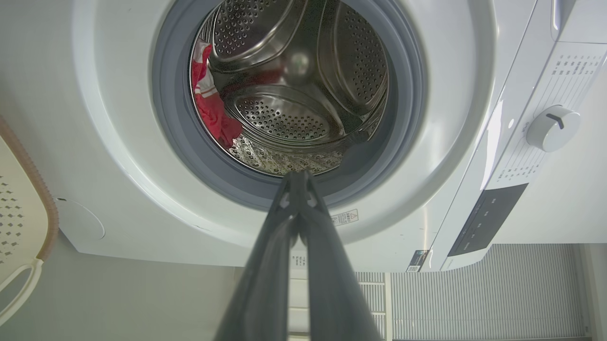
pixel (55,148) camera distance: 330 mm
camera depth of pixel (130,184): 357 mm
pixel (425,239) z distance from camera: 392 mm
pixel (55,148) to pixel (140,179) straight line: 125 mm
closest to lens, pixel (151,191) or pixel (120,51): pixel (120,51)
shallower of pixel (302,143) and pixel (140,179): pixel (140,179)
pixel (130,184)–pixel (151,191) distance: 32 mm
